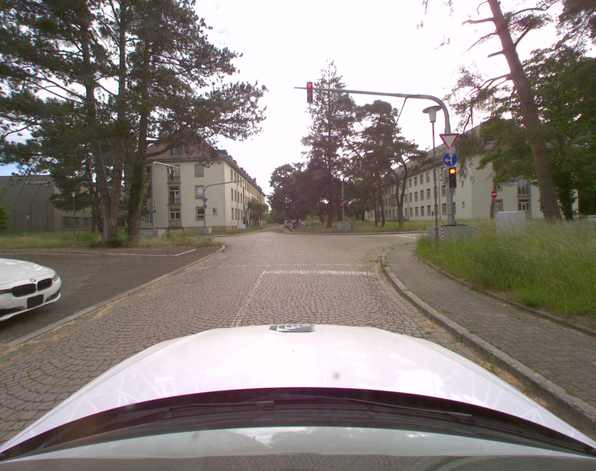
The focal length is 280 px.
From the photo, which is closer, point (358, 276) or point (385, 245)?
point (358, 276)

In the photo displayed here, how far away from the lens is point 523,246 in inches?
237

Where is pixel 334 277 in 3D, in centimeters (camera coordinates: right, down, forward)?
(98, 111, 760)

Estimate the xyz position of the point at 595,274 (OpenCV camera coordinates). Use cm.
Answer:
(423, 53, 414)

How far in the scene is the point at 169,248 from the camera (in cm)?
1568

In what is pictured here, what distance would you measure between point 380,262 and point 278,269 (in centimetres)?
404

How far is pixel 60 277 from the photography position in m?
5.24

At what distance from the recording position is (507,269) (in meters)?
5.41

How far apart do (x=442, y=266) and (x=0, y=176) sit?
6450cm

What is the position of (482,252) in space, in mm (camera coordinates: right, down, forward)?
(4194, 361, 6489)

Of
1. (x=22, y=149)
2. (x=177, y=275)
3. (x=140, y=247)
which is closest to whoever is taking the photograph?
(x=177, y=275)

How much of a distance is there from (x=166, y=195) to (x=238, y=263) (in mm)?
39516

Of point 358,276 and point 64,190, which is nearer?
point 358,276

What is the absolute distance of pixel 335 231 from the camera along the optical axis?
33.6 m

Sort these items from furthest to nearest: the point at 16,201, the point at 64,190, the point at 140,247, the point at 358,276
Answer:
the point at 16,201 → the point at 64,190 → the point at 140,247 → the point at 358,276

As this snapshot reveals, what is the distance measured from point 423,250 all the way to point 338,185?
27.0 metres

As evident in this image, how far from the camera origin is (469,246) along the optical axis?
7.38 meters

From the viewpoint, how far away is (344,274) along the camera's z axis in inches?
314

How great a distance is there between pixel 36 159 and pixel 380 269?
14079 mm

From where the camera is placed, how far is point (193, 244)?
16898 millimetres

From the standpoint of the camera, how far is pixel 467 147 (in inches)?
589

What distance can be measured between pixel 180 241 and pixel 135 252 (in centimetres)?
579

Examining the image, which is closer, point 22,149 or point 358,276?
point 358,276
